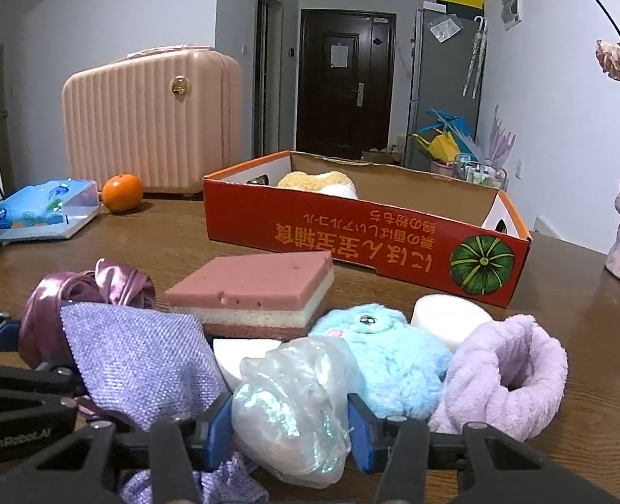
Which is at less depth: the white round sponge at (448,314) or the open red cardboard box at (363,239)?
the white round sponge

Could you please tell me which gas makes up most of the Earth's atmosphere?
Nitrogen.

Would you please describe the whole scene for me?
A robot gripper with dark arms and blue fingertips is at a brown wooden table, with a shiny, translucent bundle between its fingertips. Around it are soft items in purple, pink and light blue, with a red cardboard container, an orange fruit and a pink ribbed suitcase farther back. Behind the table are pale walls and a dark door.

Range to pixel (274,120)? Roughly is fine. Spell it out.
three thousand nine hundred one millimetres

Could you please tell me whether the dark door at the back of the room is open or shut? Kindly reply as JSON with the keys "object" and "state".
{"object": "dark door", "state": "shut"}

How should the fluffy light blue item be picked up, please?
Please grip it gently around its sides, as it looks soft and would squash easily.

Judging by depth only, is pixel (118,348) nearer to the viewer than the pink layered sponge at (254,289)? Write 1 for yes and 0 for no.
1

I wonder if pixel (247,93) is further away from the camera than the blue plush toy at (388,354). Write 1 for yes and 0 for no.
1

